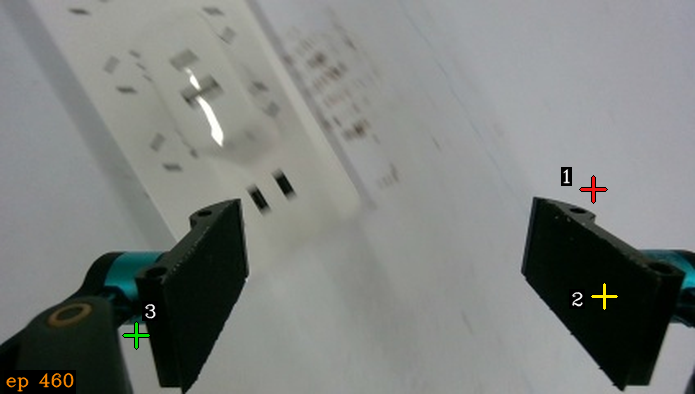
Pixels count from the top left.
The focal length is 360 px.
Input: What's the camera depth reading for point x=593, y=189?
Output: 0.216 m
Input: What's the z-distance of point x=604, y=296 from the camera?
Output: 0.074 m
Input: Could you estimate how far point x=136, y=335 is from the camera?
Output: 0.191 m
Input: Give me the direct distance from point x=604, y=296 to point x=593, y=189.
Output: 0.174 m
